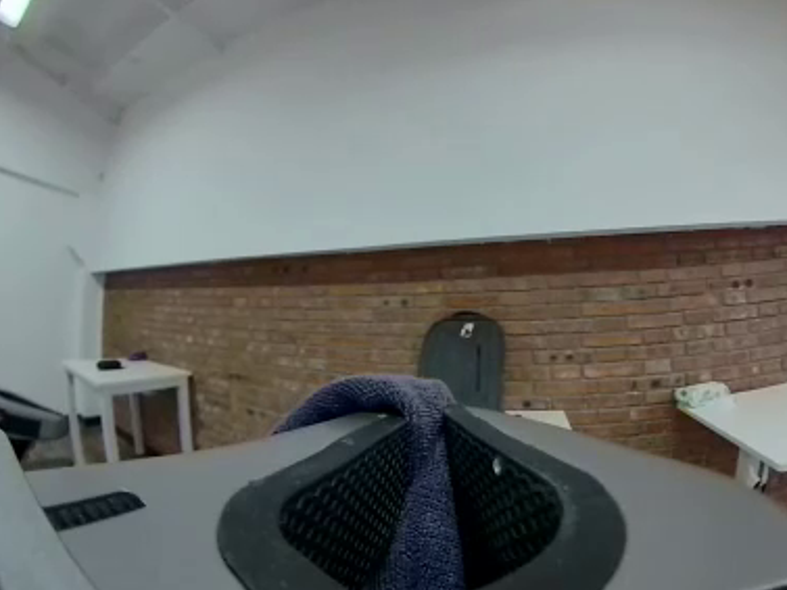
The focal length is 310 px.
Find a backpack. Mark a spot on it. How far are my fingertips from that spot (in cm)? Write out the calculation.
Where the fingertips would meet: at (407, 403), depth ≈ 10.7 cm
Backpack: at (462, 349), depth ≈ 106.1 cm
Forward = object depth - fingertip depth = 106.1 - 10.7 = 95.4 cm
Right of the fingertips ≈ 12.9 cm
Down from the fingertips ≈ 27.2 cm
Total distance = sqrt(forward^2 + right^2 + down^2) = sqrt(95.4^2 + 12.9^2 + 27.2^2) = 100.0 cm
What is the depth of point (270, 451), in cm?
6.8
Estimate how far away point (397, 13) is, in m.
1.43
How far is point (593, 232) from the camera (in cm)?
105.1
